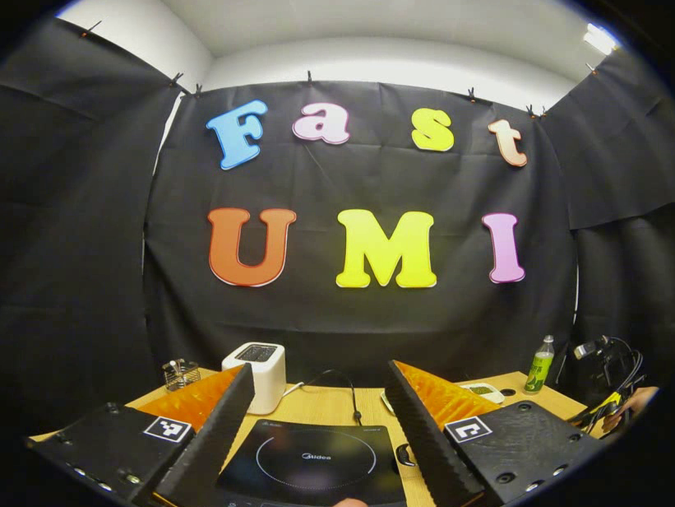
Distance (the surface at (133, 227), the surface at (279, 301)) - 61 cm.
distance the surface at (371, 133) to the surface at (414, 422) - 107 cm.
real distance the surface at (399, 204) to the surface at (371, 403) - 74 cm.
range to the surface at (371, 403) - 59 cm.
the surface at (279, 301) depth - 81 cm.
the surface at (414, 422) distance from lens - 9 cm.
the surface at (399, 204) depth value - 91 cm.
